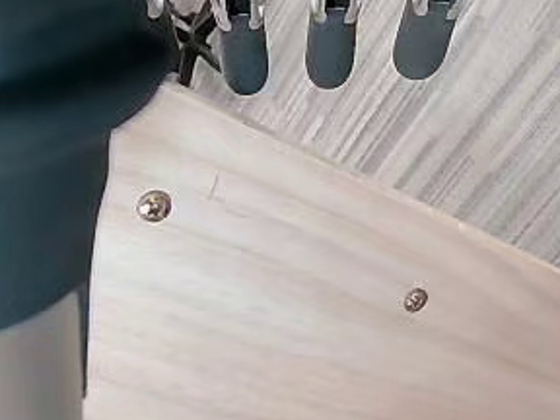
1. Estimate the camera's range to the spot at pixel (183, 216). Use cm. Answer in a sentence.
Relative to the camera, the spot at pixel (183, 216) sits at a depth of 21 centimeters.
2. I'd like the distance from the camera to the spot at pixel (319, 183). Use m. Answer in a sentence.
The spot at pixel (319, 183) appears at a camera distance of 0.21 meters.
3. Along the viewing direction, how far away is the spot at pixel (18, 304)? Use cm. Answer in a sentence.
In camera coordinates, the spot at pixel (18, 304) has a depth of 7 centimeters.
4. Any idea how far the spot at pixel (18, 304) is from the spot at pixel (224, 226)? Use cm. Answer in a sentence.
A string stretched from the spot at pixel (18, 304) to the spot at pixel (224, 226) would measure 15 centimeters.
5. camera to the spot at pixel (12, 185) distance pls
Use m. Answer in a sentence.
The distance from the camera to the spot at pixel (12, 185) is 0.06 meters.
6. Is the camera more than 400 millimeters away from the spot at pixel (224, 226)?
No.
